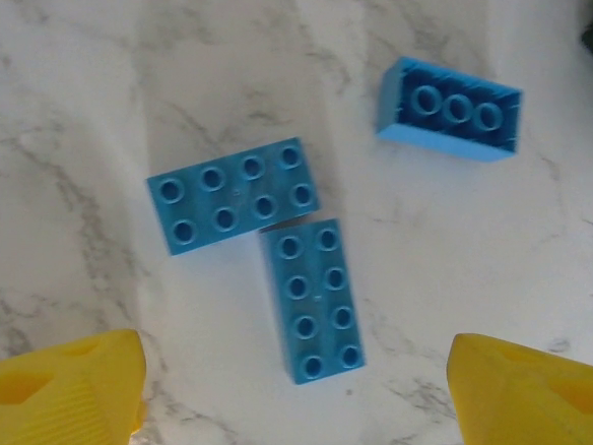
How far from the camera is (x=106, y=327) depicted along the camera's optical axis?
0.524ft

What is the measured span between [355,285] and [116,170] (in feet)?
0.385

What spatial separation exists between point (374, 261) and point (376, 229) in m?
0.016

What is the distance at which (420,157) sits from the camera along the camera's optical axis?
0.199 metres

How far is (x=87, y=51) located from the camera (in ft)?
0.541

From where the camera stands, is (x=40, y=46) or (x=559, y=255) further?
(x=559, y=255)

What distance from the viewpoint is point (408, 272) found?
0.636 ft

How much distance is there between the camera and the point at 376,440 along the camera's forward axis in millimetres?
185

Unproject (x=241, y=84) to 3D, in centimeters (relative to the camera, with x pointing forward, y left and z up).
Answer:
(18.0, 2.5, 6.2)

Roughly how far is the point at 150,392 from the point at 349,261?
0.103m

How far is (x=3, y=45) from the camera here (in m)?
0.157

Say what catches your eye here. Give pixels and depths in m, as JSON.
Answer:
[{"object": "lengthwise brick", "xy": [314, 297], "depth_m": 0.161}, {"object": "crosswise brick", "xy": [236, 194], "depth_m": 0.155}]

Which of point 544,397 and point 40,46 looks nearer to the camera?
point 544,397

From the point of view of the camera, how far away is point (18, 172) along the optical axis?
0.511 ft

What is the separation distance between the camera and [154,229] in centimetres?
16.7

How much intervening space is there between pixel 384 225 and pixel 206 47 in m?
0.115

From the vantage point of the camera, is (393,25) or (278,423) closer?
(278,423)

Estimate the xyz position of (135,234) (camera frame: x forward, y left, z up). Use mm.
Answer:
(165, 67, -5)
